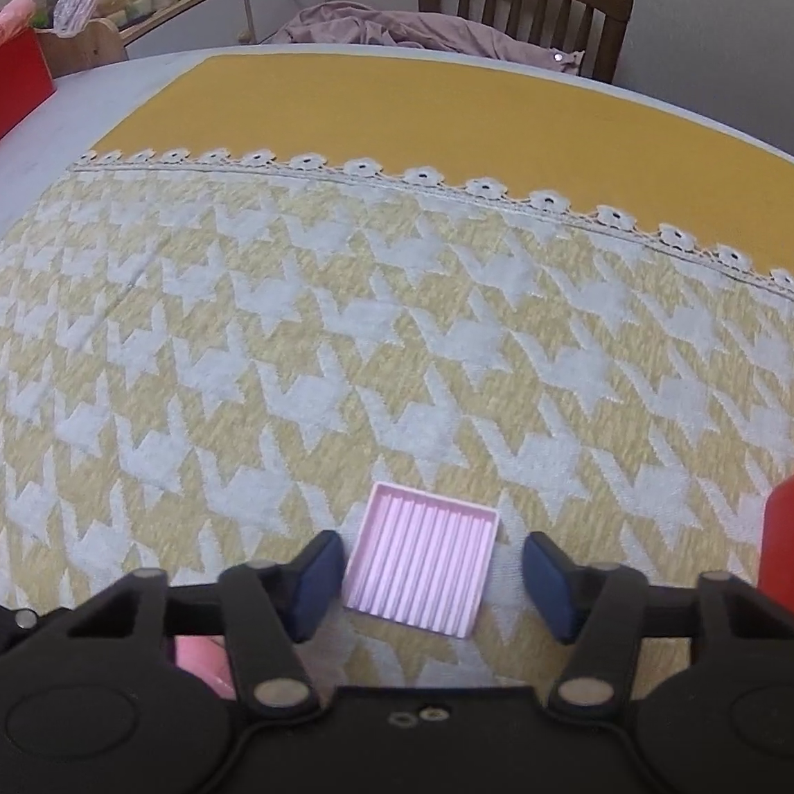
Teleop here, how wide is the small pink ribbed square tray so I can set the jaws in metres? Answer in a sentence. The real width of the small pink ribbed square tray is roughly 0.044 meters.
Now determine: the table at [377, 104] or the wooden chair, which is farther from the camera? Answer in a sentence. For the table versus the wooden chair, the deeper object is the wooden chair.
